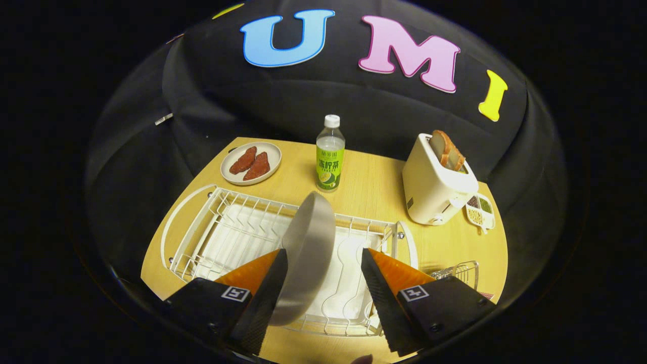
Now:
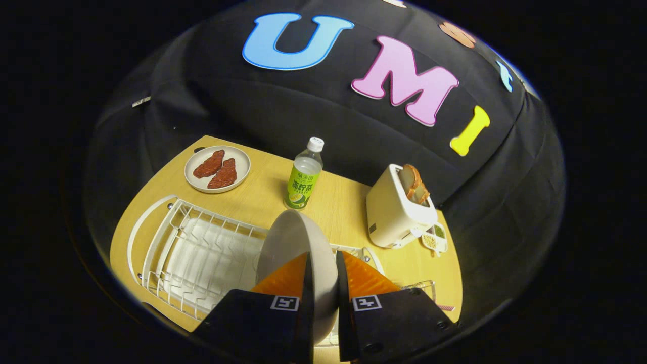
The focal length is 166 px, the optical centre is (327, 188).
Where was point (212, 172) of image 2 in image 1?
[247, 167]
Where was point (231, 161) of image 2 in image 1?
[263, 154]
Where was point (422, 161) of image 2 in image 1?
[455, 130]
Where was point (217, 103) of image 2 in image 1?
[239, 107]
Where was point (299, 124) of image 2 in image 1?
[321, 110]
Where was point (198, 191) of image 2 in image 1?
[235, 185]
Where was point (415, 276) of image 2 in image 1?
[459, 257]
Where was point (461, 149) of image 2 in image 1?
[492, 115]
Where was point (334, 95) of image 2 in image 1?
[346, 77]
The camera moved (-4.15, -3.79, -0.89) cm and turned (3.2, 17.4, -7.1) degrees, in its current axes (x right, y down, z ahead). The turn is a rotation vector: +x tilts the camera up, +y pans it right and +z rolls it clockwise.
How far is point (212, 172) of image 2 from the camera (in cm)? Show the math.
In image 1: (247, 167)
Lens distortion: too large to triangulate
Estimated depth: about 36.6 cm
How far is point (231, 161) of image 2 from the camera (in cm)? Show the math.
In image 1: (263, 154)
Lens distortion: too large to triangulate
Estimated depth: about 41.7 cm
